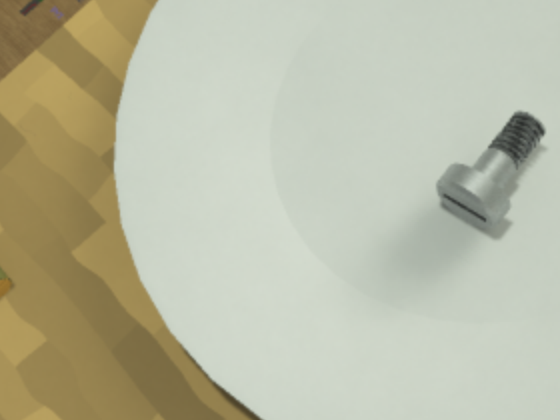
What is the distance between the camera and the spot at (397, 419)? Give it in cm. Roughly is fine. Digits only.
28
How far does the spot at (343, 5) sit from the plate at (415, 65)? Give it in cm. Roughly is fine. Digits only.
4
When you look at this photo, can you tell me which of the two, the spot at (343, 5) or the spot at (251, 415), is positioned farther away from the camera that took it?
spot at (343, 5)
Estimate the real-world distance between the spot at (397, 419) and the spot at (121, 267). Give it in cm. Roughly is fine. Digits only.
11
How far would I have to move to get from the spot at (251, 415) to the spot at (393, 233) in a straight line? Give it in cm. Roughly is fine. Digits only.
7
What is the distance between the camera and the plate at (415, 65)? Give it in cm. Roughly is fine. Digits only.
34
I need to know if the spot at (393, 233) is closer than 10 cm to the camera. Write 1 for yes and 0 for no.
0
